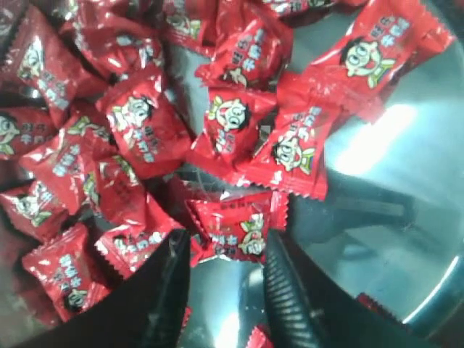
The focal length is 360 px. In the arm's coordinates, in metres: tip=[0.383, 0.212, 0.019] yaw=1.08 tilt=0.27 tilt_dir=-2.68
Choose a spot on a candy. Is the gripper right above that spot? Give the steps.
Candy: pixel (36, 213)
Where the gripper would land: (239, 232)
Offset right in the picture ~ -0.083 m
Offset up in the picture ~ 0.002 m
Picture right, in the arm's axes = (cos(yaw), sin(yaw)) = (cos(1.08), sin(1.08)) = (0.471, 0.882)
Picture up, in the arm's axes = (-sin(yaw), cos(yaw)) = (-0.882, 0.471)
Move = offset right * picture right + offset up * picture up = -0.083 * (0.471, 0.882) + 0.002 * (-0.882, 0.471) = (-0.041, -0.072) m
Target = tip + move = (0.383, 0.212) + (-0.041, -0.072) = (0.342, 0.140) m
Length of the move = sqrt((-0.041)**2 + (-0.072)**2) = 0.083 m
Lined up (within 0.02 m)? 0.083 >= 0.02, so no
